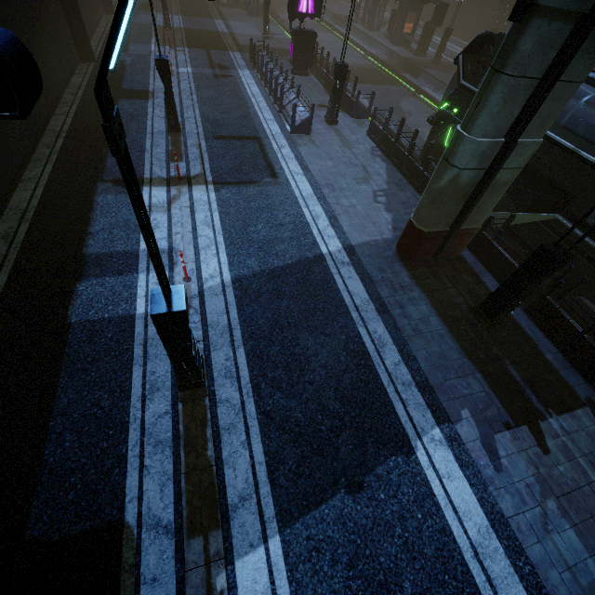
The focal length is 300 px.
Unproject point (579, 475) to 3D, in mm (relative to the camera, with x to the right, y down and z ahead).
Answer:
(5505, 3474, 5805)

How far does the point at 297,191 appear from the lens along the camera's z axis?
10883 mm

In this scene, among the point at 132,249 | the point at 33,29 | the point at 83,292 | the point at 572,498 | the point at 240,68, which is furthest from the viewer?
the point at 240,68

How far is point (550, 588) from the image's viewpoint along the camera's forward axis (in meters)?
4.67

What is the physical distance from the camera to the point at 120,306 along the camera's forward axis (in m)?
6.87

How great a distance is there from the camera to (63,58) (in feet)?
47.2

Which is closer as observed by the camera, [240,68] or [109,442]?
[109,442]

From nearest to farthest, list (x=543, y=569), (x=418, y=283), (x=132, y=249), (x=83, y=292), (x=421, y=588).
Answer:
1. (x=421, y=588)
2. (x=543, y=569)
3. (x=83, y=292)
4. (x=132, y=249)
5. (x=418, y=283)

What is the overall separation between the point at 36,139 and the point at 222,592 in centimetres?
1454

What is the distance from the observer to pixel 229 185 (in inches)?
415

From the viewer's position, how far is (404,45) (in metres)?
30.0

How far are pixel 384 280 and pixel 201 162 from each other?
8166 mm

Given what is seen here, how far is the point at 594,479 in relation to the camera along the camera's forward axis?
5797mm

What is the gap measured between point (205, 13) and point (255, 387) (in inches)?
1450

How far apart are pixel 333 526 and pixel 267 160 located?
11.8 meters

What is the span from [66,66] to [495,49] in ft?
61.7

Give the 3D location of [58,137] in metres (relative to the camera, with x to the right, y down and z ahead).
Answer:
(-8.93, -5.98, 11.09)

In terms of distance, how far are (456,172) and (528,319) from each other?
4.66m

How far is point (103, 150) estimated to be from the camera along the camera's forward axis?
35.9ft

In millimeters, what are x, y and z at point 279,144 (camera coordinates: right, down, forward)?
(-794, -6695, 13023)

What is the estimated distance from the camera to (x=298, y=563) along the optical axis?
4469mm

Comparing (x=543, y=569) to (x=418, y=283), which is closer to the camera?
(x=543, y=569)

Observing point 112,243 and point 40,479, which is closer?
point 40,479
